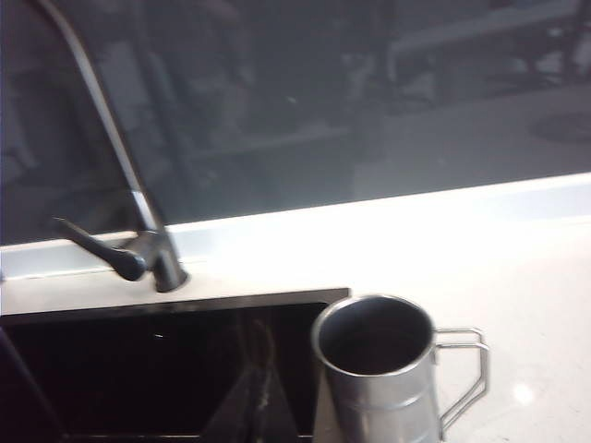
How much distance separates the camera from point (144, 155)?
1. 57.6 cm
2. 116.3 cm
1
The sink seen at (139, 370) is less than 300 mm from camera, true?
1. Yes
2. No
2
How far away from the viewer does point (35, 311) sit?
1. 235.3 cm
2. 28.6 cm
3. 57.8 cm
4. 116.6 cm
3
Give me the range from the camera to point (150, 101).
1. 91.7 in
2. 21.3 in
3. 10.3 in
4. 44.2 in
2
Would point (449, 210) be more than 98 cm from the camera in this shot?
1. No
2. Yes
1
